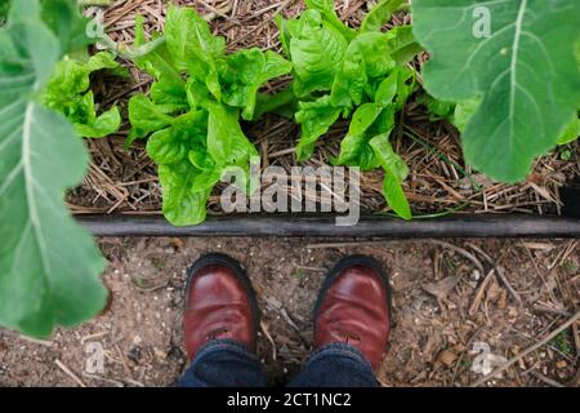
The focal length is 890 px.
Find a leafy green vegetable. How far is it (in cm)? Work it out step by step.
Pixel: (199, 110)
Endpoints: (186, 223), (206, 25)
Size in pixels = sqrt((206 - 186)^2 + (223 - 25)^2) = 199 px
True size ≈ 24.4 cm
Depth = focal length * true size / size in pixels = 890 * 24.4 / 199 = 109.1 cm
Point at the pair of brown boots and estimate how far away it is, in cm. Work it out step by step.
Pixel: (334, 306)
Endpoints: (187, 303), (388, 309)
Size in pixels = sqrt((388 - 187)^2 + (309 - 303)^2) = 201 px
True size ≈ 28.9 cm
Depth = focal length * true size / size in pixels = 890 * 28.9 / 201 = 128.0 cm
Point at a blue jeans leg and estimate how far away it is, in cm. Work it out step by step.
Pixel: (337, 369)
Endpoints: (290, 382), (370, 367)
Size in pixels = sqrt((370 - 290)^2 + (382 - 367)^2) = 81 px
True size ≈ 11.2 cm
Depth = focal length * true size / size in pixels = 890 * 11.2 / 81 = 123.1 cm
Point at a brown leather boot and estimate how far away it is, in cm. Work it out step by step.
Pixel: (355, 307)
Endpoints: (353, 256), (373, 369)
Size in pixels = sqrt((373 - 353)^2 + (369 - 256)^2) = 115 px
True size ≈ 16.5 cm
Depth = focal length * true size / size in pixels = 890 * 16.5 / 115 = 127.7 cm
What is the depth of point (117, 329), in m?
1.280
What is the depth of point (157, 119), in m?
1.082
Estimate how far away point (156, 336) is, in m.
1.281
